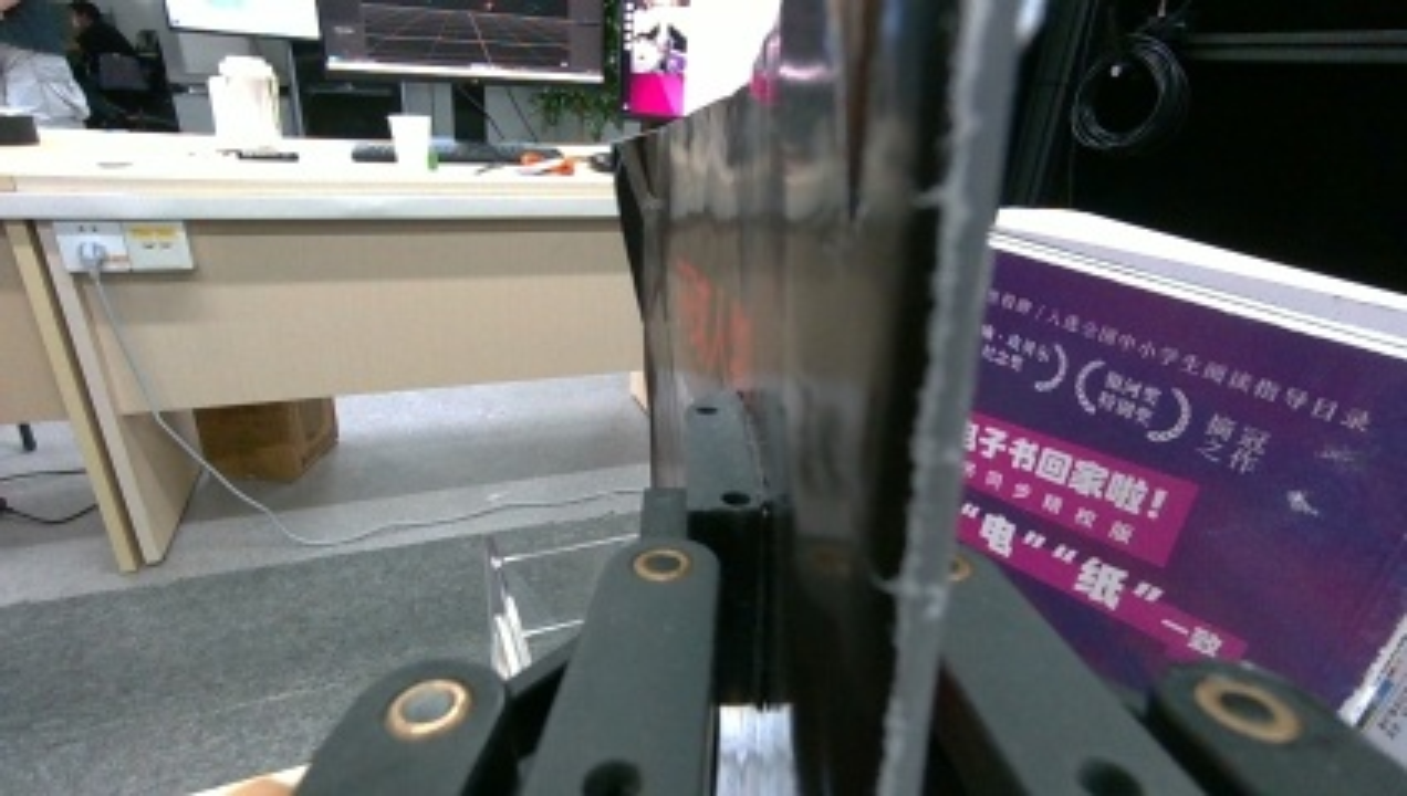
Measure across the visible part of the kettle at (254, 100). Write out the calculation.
True size ≈ 12.6 cm
Edges: (215, 105), (278, 98)
Size in the image = √((278 − 215)² + (105 − 98)²) = 63 px
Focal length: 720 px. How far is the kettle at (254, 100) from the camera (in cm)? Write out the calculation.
Distance from the camera = focal length × true size ÷ size in the image = 720 × 12.6 ÷ 63 = 144.0 cm
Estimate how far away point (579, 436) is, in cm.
203.1
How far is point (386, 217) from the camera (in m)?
1.256
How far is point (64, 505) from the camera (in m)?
1.523
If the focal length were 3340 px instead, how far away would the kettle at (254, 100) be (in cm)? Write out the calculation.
Distance from the camera = focal length × true size ÷ size in the image = 3340 × 12.6 ÷ 63 = 668.0 cm
